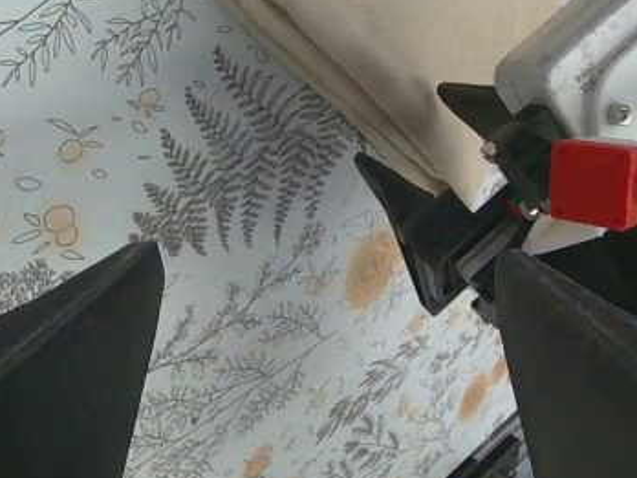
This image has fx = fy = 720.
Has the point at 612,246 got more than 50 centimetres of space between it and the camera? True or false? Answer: False.
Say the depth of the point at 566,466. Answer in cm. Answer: The depth is 10.7 centimetres.
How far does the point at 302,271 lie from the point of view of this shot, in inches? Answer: Roughly 14.0 inches from the viewpoint.
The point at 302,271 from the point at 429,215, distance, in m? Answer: Best guess: 0.134 metres.
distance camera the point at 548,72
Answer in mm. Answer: Around 166 millimetres.
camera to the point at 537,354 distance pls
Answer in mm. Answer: Close to 120 millimetres.
